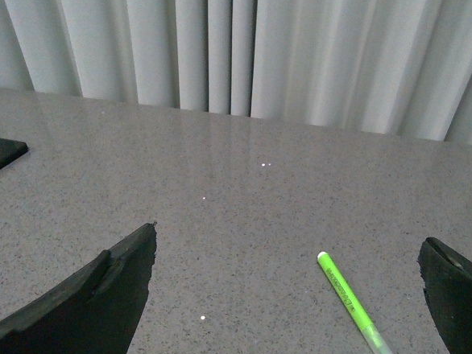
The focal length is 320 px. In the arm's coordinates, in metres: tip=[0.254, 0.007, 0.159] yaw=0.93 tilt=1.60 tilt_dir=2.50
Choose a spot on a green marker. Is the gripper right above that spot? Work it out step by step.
Green marker: at (378, 345)
Where the gripper would land: below the image
Offset right in the image ≈ 0.112 m
Offset up in the image ≈ 0.105 m
Image right, in the arm's axes = (cos(yaw), sin(yaw)) = (cos(0.93), sin(0.93)) = (0.598, 0.802)
Image up, in the arm's axes = (-sin(yaw), cos(yaw)) = (-0.802, 0.598)
Move = offset right × image right + offset up × image up = 0.112 × (0.598, 0.802) + 0.105 × (-0.802, 0.598) = (-0.017, 0.153) m
New position = tip + move = (0.254, 0.007) + (-0.017, 0.153) = (0.237, 0.160) m
Distance to move = √((-0.017)² + 0.153²) = 0.154 m
Lined up (within 0.02 m)? 0.154 ≥ 0.02, so no
